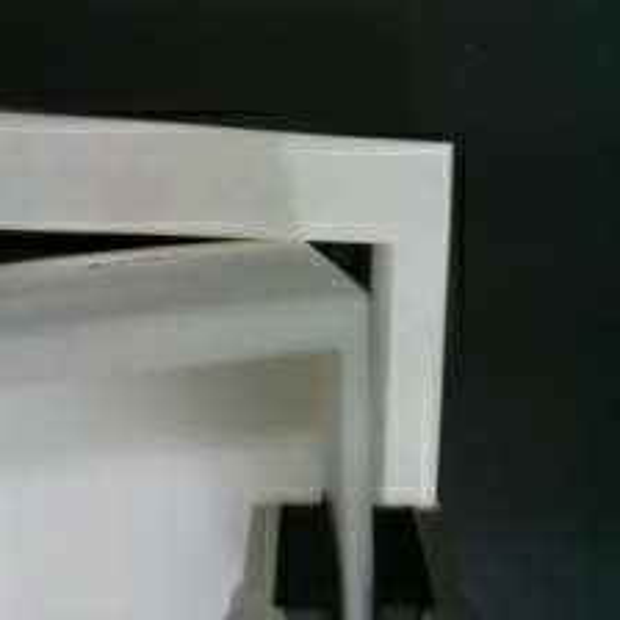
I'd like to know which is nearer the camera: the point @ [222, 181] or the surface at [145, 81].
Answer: the point @ [222, 181]
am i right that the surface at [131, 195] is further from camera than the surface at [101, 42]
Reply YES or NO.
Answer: NO
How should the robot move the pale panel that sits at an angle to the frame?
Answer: hold its edge and swing it gently
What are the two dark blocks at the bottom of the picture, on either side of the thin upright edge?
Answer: the gripper's finger pads
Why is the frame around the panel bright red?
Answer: it isn't red; it's white
